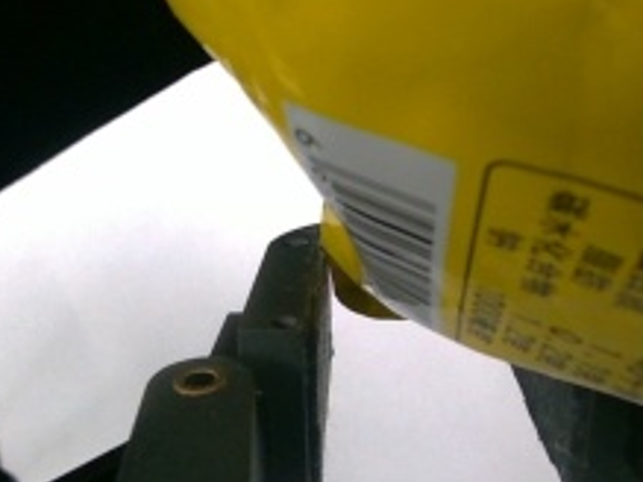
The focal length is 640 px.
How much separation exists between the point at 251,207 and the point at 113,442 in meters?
0.12

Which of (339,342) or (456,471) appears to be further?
(339,342)

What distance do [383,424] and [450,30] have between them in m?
0.20

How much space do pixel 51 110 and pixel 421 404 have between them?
3.169 ft

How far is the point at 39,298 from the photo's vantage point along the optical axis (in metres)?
0.34

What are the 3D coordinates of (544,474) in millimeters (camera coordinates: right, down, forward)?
(69, 72, 190)

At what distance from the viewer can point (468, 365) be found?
0.22 meters

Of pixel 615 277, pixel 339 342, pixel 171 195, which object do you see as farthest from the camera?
pixel 171 195

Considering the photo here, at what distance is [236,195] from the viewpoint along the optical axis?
0.33 metres

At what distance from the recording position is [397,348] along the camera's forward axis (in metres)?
0.24

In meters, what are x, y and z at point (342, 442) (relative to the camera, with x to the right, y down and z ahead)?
(0.007, 0.070, 0.222)

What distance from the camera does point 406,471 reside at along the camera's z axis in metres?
0.21

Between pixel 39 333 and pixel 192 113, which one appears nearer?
pixel 39 333

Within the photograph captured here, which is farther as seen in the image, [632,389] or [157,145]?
[157,145]

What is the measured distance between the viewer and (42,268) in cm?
35.1

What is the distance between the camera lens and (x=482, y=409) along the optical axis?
0.21 meters

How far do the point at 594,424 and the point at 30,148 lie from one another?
111.9cm

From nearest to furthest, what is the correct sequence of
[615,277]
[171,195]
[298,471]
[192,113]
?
[615,277] → [298,471] → [171,195] → [192,113]

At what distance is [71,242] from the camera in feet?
1.17

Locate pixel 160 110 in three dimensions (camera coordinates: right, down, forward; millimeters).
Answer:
(-101, -82, 412)

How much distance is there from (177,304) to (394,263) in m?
0.25

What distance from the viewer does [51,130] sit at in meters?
1.05
